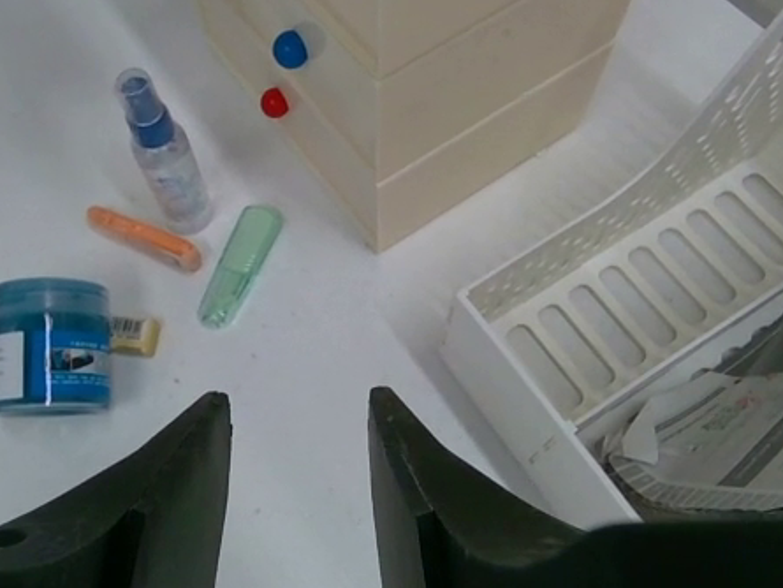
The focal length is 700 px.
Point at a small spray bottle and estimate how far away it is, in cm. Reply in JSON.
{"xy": [162, 150], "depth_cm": 38.2}
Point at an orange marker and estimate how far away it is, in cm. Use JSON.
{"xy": [146, 238], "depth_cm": 43.9}
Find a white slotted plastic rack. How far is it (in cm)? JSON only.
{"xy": [755, 212], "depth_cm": 43.5}
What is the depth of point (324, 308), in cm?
43.4
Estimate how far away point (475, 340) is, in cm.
34.7
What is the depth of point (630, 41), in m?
0.498
